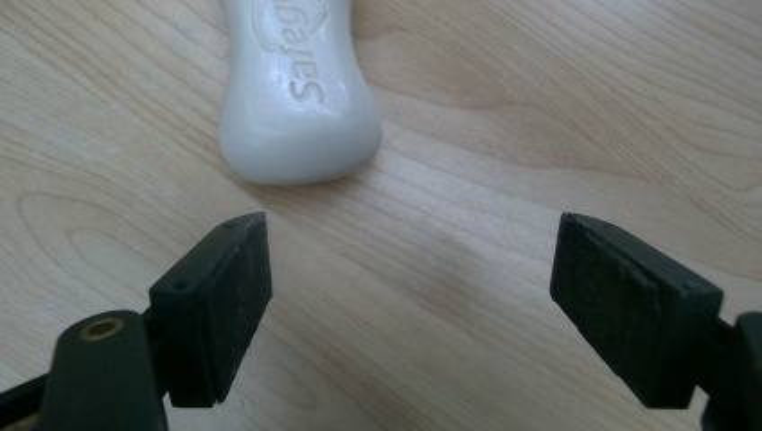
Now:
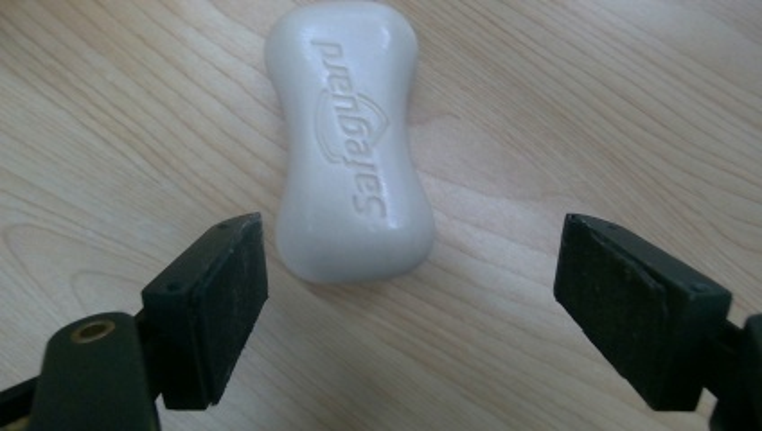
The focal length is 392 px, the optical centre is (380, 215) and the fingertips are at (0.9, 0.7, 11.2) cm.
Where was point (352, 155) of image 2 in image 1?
[289, 43]
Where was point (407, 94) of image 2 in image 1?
[351, 3]
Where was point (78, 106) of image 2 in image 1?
[23, 31]
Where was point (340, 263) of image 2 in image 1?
[282, 154]
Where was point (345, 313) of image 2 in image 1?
[300, 226]
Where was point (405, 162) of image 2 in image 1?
[346, 53]
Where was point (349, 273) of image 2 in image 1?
[292, 167]
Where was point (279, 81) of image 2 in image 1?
out of view
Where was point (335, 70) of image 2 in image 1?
out of view
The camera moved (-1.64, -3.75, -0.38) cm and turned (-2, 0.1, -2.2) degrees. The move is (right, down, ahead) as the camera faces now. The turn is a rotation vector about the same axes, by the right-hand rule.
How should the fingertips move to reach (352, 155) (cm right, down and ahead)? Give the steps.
Same point in image 1: (289, 43)
Lens distortion: small
Without the rotation = (289, 43) rotated by (2, -0.1, 2.2) degrees = (294, 23)
Shift in y = 23 - 155 = -132 px
Pixels from centre = 23 - 215 = -192 px
Depth = (focal length · move down - pixels from centre · move ahead) / shift = (392 · (-3.75) - (-192) · (-0.38)) / (-132) = (-1470 - 72.96) / (-132) = -1542.96 / (-132) = 11.7 cm
Right of the camera = (x - centre x) · depth / focal length = (352 - 380) · 11.7 / 392 = -0.8 cm
Down from the camera = (y - centre y) · depth / focal length = (155 - 215) · 11.7 / 392 = -1.8 cm
Offset = (right, down, depth) - fingertips = (-0.8, -1.8, 11.7) - (0.9, 0.7, 11.2) = (-1.7, -2.5, 0.5) cm
Is that point where the fingertips would close? no
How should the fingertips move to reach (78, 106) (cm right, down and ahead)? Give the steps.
Same point in image 1: (23, 31)
Lens distortion: small
Without the rotation = (23, 31) rotated by (2, -0.1, 2.2) degrees = (23, 0)
Shift in y = 0 - 106 = -106 px
Pixels from centre = 0 - 215 = -215 px
Depth = (focal length · move down - pixels from centre · move ahead) / shift = (392 · (-3.75) - (-215) · (-0.38)) / (-106) = (-1470 - 81.7) / (-106) = -1551.7 / (-106) = 14.6 cm
Right of the camera ≈ -11.4 cm
Down from the camera ≈ -4.1 cm
Offset = (right, down, depth) - fingertips = (-11.4, -4.1, 14.6) - (0.9, 0.7, 11.2) = (-12.3, -4.8, 3.4) cm
Is that point where the fingertips would close? no
